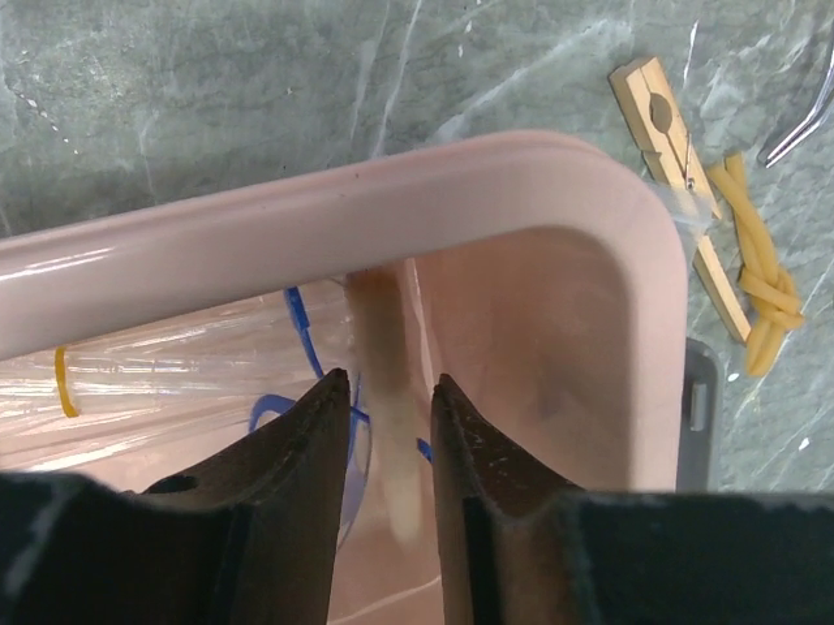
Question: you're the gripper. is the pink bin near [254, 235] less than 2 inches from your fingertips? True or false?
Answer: false

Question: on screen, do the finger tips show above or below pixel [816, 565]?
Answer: above

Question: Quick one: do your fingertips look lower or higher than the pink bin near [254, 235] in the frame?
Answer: lower

